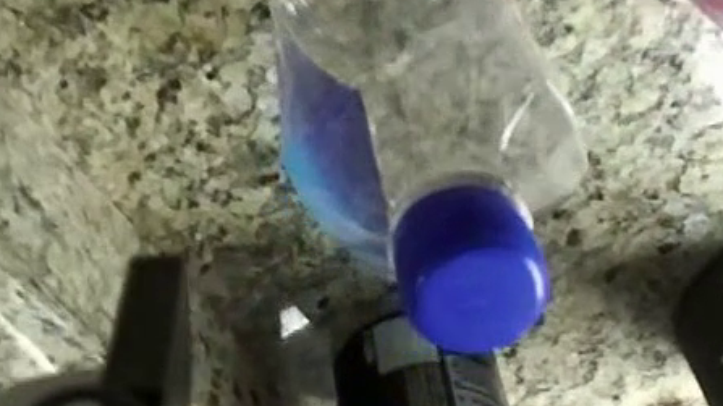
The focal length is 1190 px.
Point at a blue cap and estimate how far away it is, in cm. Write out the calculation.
Position in the image: (471, 266)
Edges: (449, 186), (490, 351)
Apparent span = sqrt((490 - 449)^2 + (351 - 186)^2) = 170 px
Actual span ≈ 3.5 cm
Distance = focal length * actual span / apparent span = 1190 * 3.5 / 170 = 24.5 cm
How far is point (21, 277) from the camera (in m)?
0.33
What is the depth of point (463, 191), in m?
0.24
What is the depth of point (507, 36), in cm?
28.0
